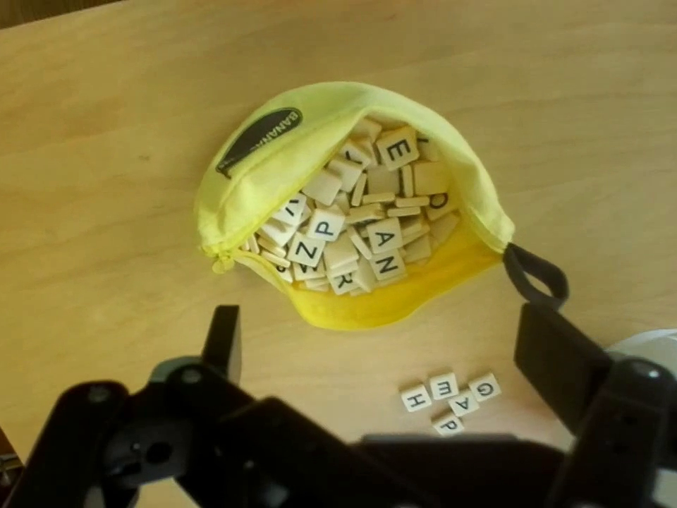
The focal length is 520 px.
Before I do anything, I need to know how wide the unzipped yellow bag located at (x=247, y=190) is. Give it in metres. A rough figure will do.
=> 0.15 m
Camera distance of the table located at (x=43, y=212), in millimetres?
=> 316 mm
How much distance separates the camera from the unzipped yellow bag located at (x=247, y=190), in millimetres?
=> 264 mm
